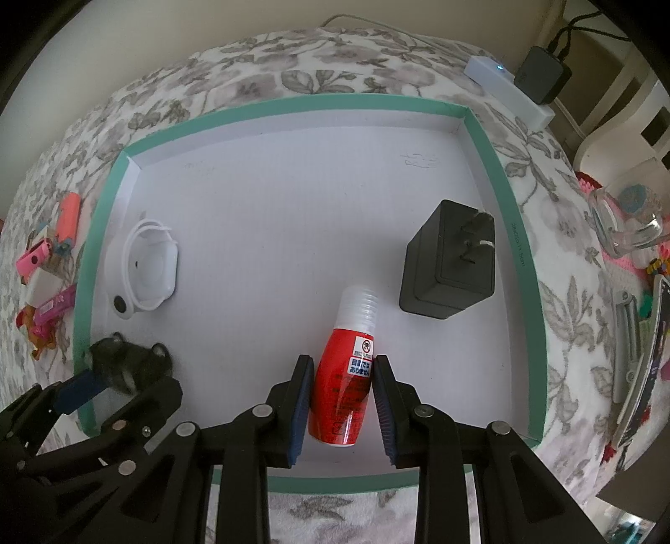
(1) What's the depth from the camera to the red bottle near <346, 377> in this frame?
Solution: 0.105 metres
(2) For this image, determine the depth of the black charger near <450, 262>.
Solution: 0.088 metres
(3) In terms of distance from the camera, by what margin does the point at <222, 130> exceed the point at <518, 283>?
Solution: 0.027 metres
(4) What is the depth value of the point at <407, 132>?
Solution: 0.162 metres
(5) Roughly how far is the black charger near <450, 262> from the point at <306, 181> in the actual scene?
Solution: 0.107 metres
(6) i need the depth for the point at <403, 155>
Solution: 0.157 metres
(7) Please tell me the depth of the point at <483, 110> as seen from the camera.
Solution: 0.177 metres
